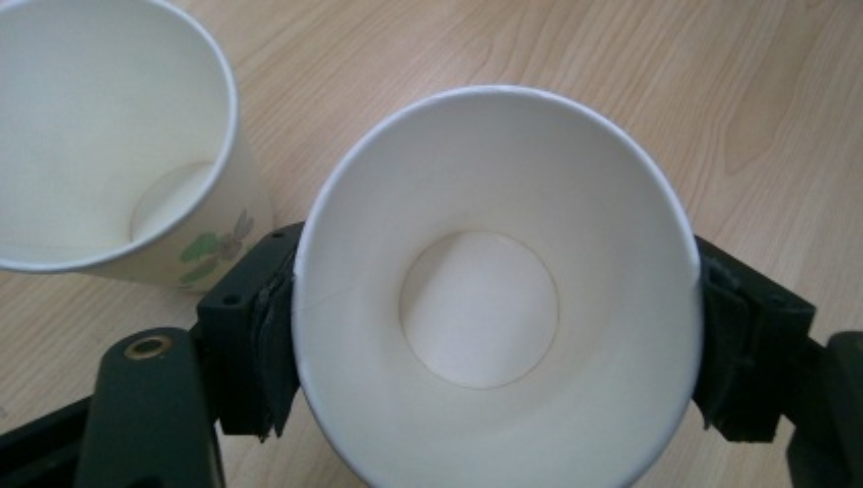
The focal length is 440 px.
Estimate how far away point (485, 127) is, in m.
0.091
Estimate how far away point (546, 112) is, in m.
0.085
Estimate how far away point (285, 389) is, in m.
0.077
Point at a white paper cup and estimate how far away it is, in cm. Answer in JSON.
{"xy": [499, 295], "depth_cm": 13.0}
